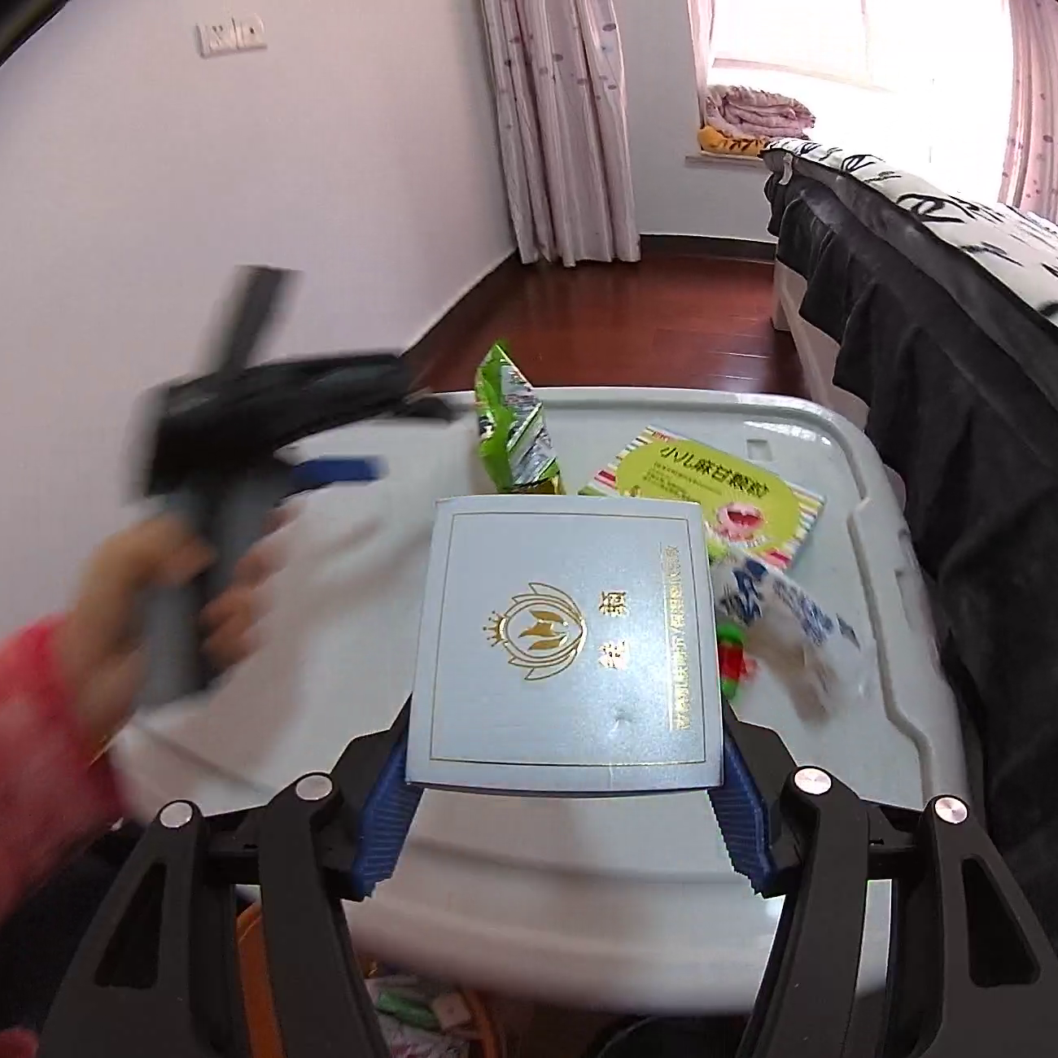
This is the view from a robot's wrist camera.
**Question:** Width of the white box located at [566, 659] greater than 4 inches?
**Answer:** no

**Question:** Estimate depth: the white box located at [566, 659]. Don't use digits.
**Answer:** four inches

